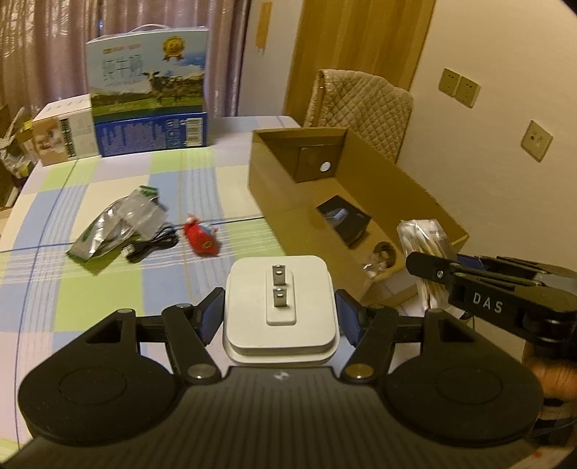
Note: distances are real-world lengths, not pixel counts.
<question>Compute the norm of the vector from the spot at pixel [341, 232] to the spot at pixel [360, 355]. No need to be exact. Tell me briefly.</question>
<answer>~36 cm</answer>
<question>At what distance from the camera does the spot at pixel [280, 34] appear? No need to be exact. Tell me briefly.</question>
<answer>Looks like 78 cm.</answer>
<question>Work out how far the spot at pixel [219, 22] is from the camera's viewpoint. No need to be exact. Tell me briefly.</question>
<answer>About 111 cm from the camera.</answer>
